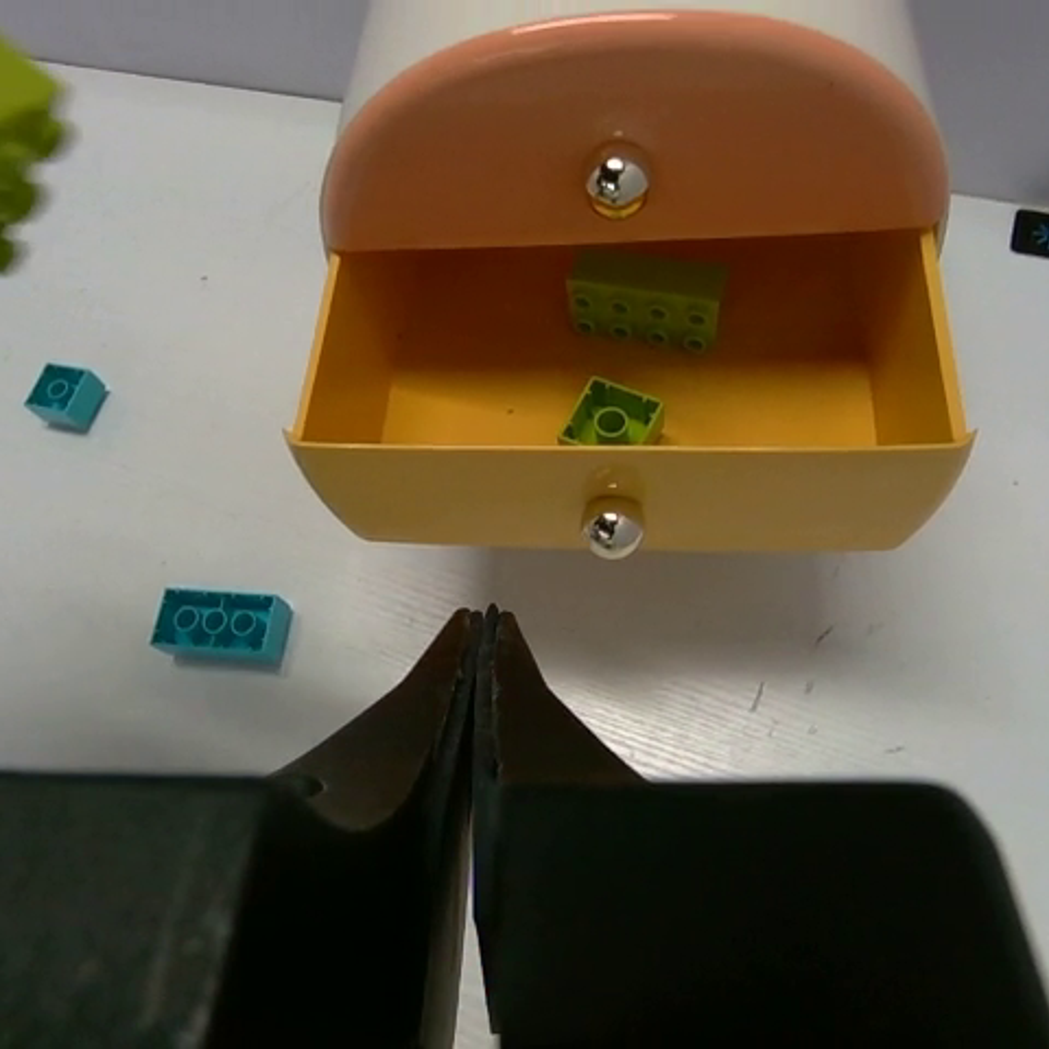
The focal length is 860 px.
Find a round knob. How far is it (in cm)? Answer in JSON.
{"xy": [619, 186], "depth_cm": 26.4}
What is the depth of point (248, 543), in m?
0.477
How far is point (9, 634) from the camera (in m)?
0.476
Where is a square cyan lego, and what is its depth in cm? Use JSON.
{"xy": [66, 398], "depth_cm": 51.5}
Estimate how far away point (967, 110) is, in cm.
45.9
